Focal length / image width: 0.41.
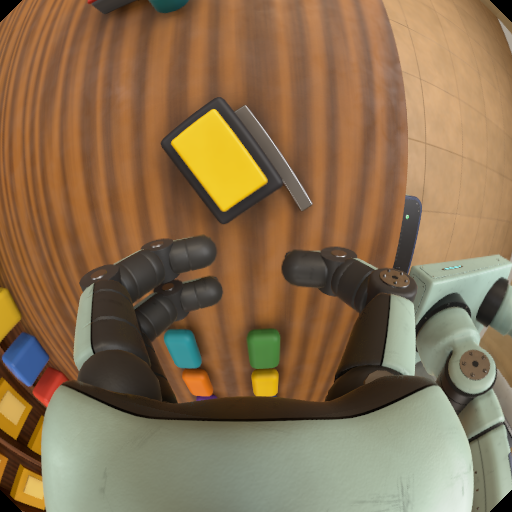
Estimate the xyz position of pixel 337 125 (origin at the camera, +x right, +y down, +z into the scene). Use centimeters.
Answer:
(10.9, -17.4, 22.6)

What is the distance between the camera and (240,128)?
19.3 centimetres

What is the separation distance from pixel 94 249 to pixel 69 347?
0.45 metres

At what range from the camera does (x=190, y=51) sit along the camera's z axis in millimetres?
175

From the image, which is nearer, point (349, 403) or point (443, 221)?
point (349, 403)

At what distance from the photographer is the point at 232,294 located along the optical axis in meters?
0.33

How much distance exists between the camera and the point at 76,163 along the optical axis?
0.749ft

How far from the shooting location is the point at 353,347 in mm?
62

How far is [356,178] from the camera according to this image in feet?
0.84

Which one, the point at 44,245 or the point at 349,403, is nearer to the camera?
the point at 349,403

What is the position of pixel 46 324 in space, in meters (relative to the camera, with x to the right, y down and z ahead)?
(-0.654, 0.214, 0.390)

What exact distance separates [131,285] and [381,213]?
1.074 ft

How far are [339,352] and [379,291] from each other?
0.41 meters

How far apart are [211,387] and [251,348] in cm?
20.2

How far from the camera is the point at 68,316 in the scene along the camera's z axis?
0.37 metres

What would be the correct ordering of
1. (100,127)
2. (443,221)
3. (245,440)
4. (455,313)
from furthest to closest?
(443,221) → (455,313) → (100,127) → (245,440)

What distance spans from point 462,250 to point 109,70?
2.27 m

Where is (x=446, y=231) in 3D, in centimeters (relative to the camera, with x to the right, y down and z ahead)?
(144.3, -18.6, 110.8)

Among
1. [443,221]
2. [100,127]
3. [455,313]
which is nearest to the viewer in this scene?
[100,127]

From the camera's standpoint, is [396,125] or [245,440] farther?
[396,125]

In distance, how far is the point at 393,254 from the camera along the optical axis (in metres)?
0.31

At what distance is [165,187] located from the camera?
0.26 m

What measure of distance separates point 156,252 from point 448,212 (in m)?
1.77
